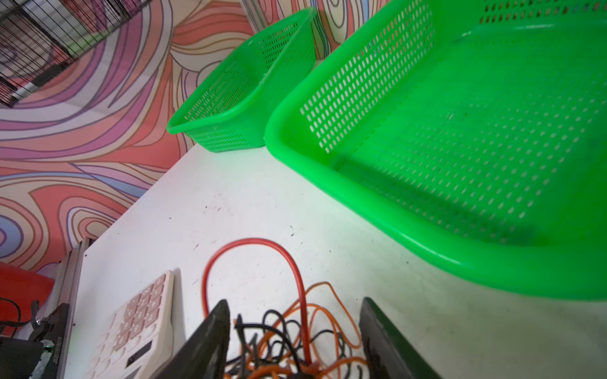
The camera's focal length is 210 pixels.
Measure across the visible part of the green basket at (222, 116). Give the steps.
Real size: about 32.6 cm
Opposite edges: (203, 146), (311, 28)
Apparent size = sqrt((311 - 203)^2 + (146 - 28)^2) = 160 px
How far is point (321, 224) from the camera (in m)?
0.25
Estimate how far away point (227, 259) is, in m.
0.28
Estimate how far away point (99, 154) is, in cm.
52.6
